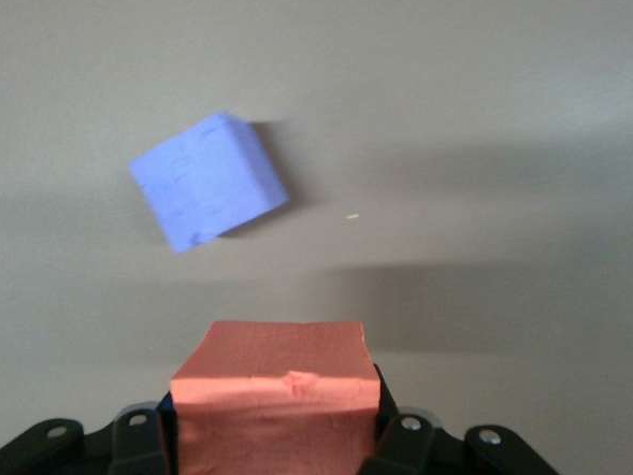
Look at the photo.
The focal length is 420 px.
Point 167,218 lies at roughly 23.4 cm from the camera.
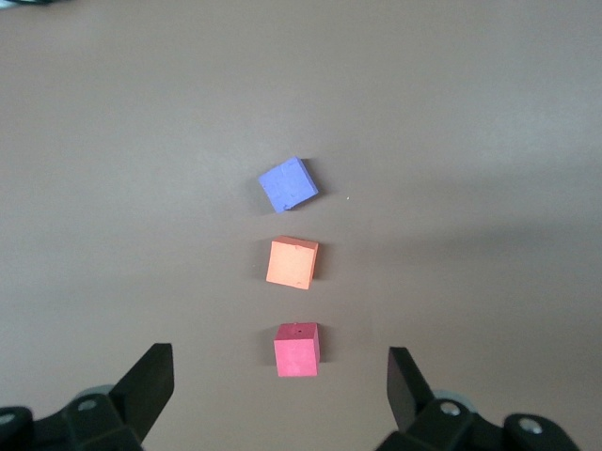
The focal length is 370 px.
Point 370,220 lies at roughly 55.4 cm from the camera.
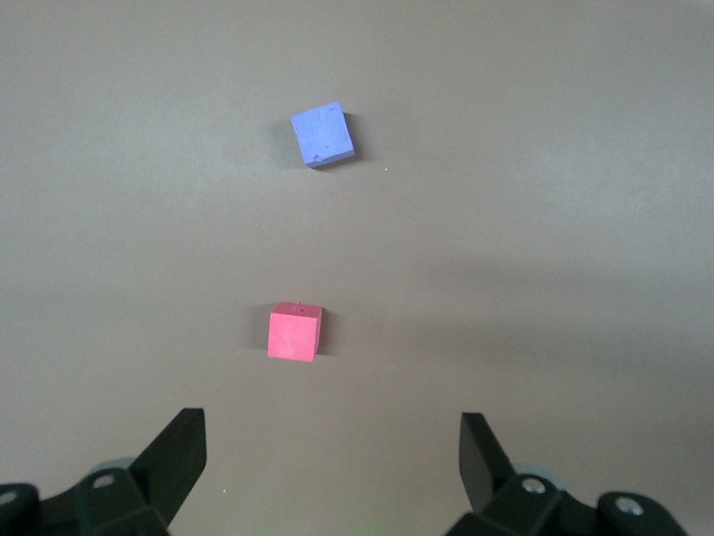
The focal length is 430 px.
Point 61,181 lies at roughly 58.0 cm from the camera.
